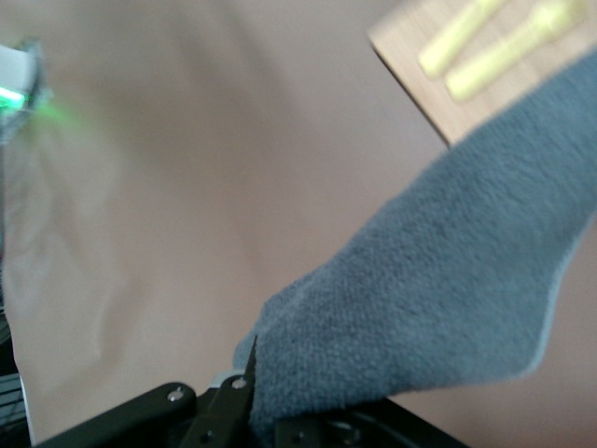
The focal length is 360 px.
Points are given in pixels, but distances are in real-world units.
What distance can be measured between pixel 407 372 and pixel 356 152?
40.0cm

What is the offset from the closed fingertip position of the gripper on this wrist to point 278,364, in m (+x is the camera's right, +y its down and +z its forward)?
(0.004, -0.016, -0.050)

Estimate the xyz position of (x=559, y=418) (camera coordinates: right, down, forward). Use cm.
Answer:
(25.9, 19.3, 35.9)

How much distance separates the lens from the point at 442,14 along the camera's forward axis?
45.3 cm

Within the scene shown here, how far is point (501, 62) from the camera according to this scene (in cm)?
40.6

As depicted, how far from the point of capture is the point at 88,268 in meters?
0.663

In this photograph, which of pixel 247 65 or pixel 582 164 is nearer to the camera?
pixel 582 164

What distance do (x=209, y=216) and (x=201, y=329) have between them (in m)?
0.174

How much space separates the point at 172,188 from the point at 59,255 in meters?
0.300

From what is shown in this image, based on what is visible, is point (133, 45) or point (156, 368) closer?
point (156, 368)

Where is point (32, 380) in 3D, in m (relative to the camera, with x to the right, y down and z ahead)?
(-0.514, 0.296, 0.684)

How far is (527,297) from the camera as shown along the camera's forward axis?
118 mm

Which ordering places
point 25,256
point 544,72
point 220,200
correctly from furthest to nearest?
point 25,256, point 220,200, point 544,72

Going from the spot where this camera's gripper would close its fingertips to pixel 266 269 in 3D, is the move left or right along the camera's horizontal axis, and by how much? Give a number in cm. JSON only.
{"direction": "left", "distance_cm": 3.8}

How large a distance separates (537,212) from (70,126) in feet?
2.815

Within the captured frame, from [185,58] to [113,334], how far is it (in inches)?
19.58

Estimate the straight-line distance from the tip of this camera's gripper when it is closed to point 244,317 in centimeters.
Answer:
36.8

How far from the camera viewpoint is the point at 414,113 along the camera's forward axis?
456 mm

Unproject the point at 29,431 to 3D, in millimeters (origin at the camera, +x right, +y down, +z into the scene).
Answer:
(-504, 383, 666)

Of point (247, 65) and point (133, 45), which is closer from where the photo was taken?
point (247, 65)

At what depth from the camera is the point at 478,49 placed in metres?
0.418

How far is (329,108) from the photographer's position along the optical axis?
505mm

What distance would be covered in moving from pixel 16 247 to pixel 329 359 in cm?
89.6

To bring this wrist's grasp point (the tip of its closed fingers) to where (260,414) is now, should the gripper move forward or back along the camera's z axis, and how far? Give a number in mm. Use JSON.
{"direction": "back", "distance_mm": 59}

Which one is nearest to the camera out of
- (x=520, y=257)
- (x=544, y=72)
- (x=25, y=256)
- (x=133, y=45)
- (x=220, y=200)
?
(x=520, y=257)

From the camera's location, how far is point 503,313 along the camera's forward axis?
117 mm

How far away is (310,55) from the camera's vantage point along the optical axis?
1.738ft
